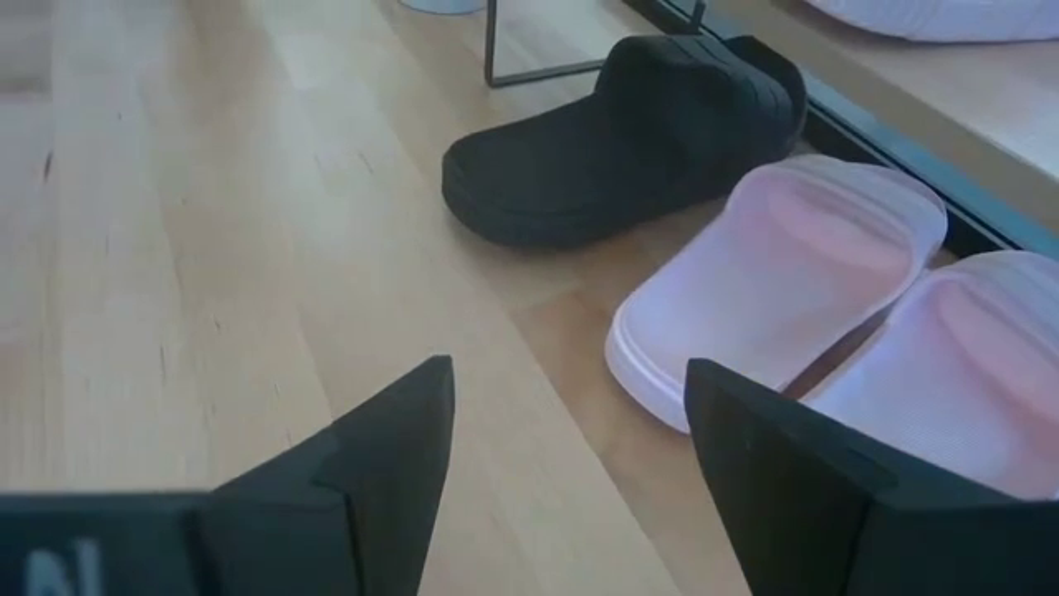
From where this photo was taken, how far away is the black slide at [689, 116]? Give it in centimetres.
34.0cm
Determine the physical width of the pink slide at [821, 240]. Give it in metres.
0.088m
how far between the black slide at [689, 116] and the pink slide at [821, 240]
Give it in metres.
0.113m
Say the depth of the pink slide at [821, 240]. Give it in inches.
11.8in
